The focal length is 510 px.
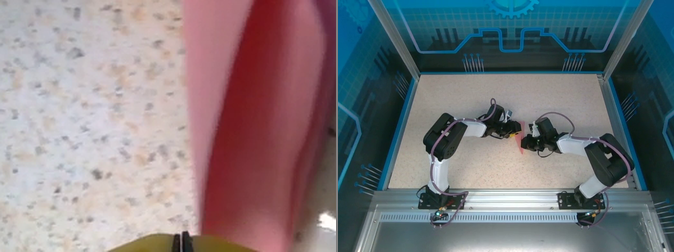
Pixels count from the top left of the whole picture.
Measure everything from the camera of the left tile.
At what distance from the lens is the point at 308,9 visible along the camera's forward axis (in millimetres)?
93

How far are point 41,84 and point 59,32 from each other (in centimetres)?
2.1

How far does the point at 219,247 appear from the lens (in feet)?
0.277

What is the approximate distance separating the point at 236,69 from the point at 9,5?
3.82 inches

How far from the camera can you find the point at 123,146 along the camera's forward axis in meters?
0.144

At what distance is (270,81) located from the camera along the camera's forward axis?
0.338 feet

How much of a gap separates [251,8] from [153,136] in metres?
0.047

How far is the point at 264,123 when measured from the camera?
10.6 centimetres

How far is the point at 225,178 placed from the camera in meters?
0.117

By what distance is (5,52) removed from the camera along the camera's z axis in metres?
0.177

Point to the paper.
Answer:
(275, 53)

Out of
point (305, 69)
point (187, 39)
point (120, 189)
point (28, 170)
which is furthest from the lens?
point (28, 170)

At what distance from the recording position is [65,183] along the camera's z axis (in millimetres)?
167

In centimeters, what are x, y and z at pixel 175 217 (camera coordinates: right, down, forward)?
(0.2, 2.4, 13.5)

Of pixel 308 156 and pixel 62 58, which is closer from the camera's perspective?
pixel 308 156

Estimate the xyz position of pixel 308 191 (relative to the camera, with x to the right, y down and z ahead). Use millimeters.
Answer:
(29, 13, 106)

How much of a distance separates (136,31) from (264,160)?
0.049 meters

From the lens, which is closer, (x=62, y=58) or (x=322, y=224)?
(x=322, y=224)
